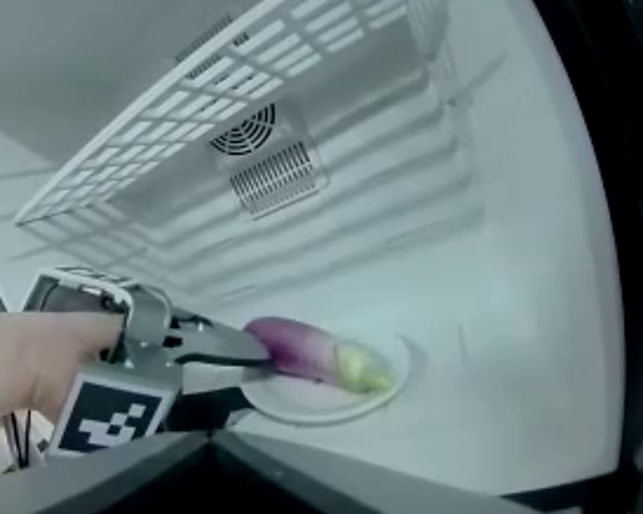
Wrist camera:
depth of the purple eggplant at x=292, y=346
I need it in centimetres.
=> 27.7
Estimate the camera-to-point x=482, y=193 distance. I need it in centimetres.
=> 29.7
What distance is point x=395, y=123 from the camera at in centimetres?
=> 31.4
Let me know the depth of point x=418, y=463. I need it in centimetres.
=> 18.5
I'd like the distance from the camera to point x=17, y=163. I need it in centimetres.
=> 25.6
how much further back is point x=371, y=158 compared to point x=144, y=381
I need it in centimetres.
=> 15.3
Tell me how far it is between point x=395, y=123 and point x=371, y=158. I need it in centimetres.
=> 3.7
